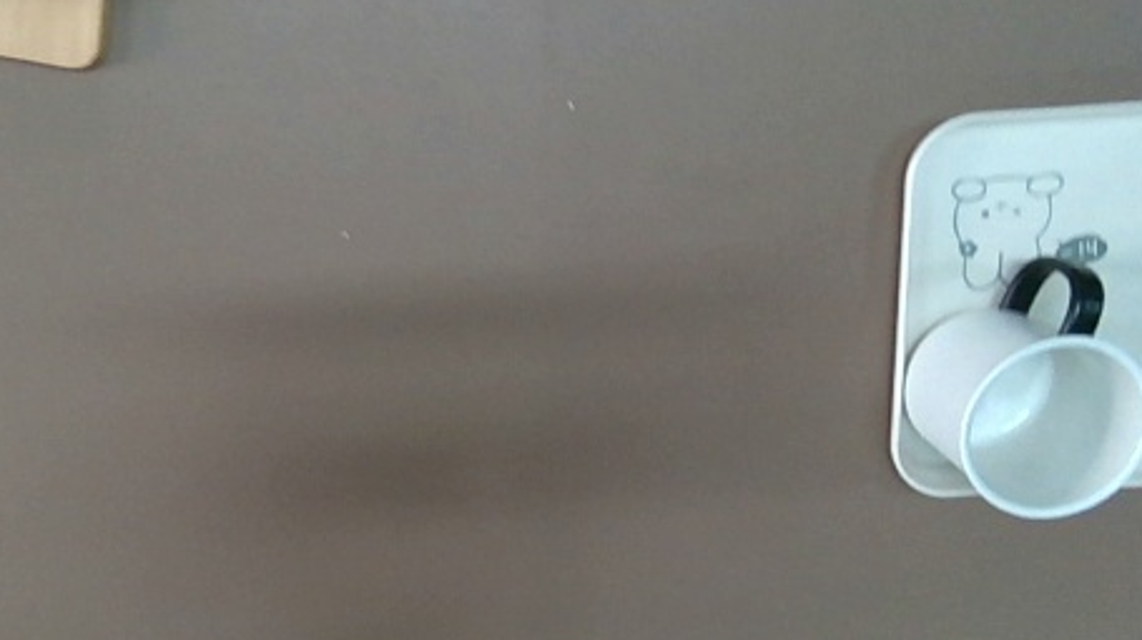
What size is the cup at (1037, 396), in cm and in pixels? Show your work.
Physical size ~ 11.0 cm
Endpoints: (979, 312), (1106, 496)
Apparent size = sqrt((1106 - 979)**2 + (496 - 312)**2) = 224 px
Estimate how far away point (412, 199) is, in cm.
53.9
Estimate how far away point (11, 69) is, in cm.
52.5
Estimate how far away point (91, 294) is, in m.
0.558
